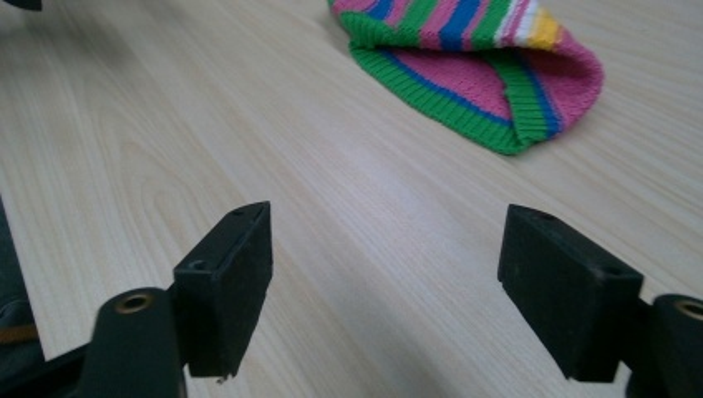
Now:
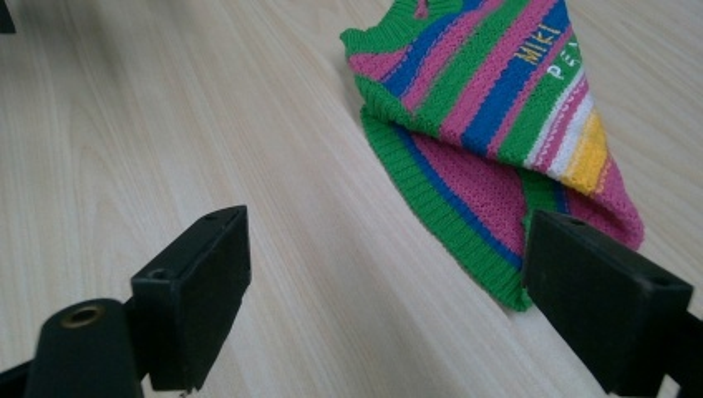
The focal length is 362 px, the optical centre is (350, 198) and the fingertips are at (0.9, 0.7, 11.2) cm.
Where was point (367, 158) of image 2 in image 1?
[361, 77]
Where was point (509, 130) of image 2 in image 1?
[481, 16]
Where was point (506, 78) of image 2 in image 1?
out of view
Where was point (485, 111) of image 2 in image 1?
[462, 6]
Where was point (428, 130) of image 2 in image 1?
[410, 38]
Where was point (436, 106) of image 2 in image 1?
[416, 16]
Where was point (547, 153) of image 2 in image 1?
[513, 24]
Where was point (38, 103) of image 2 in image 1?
[54, 86]
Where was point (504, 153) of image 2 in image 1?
[477, 36]
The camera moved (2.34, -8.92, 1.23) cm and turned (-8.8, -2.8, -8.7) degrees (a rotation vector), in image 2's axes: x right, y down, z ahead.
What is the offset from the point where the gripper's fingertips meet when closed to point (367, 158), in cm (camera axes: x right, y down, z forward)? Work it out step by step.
In image 1: (361, 77)
Lens distortion: small
With the camera's turn undone = (361, 77) rotated by (8.8, 2.8, 8.7) degrees = (404, 16)
Parallax in y = 16 - 158 = -142 px
Pixels from centre = 16 - 198 = -182 px
Depth = (focal length * move down - pixels from centre * move ahead) / parallax = (362 * (-8.92) - (-182) * 1.23) / (-142) = (-3229.04 - (-223.86)) / (-142) = -3005.18 / (-142) = 21.2 cm
Right of the camera = (x - centre x) * depth / focal length = (367 - 350) * 21.2 / 362 = 1.0 cm
Down from the camera = (y - centre y) * depth / focal length = (158 - 198) * 21.2 / 362 = -2.3 cm
Offset = (right, down, depth) - fingertips = (1.0, -2.3, 21.2) - (0.9, 0.7, 11.2) = (0.1, -3.0, 10.0) cm
Would closing now pinch that exact spot? no
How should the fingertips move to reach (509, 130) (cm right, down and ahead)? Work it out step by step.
In image 1: (481, 16)
Lens distortion: small
With the camera's turn undone = (481, 16) rotated by (8.8, 2.8, 8.7) degrees = (549, -38)
Parallax in y = -38 - 130 = -168 px
Pixels from centre = -38 - 198 = -236 px
Depth = (focal length * move down - pixels from centre * move ahead) / parallax = (362 * (-8.92) - (-236) * 1.23) / (-168) = (-3229.04 - (-290.28)) / (-168) = -2938.76 / (-168) = 17.5 cm
Right of the camera = (x - centre x) * depth / focal length = (509 - 350) * 17.5 / 362 = 7.7 cm
Down from the camera = (y - centre y) * depth / focal length = (130 - 198) * 17.5 / 362 = -3.3 cm
Offset = (right, down, depth) - fingertips = (7.7, -3.3, 17.5) - (0.9, 0.7, 11.2) = (6.8, -4.0, 6.3) cm
Would closing now pinch that exact spot? no
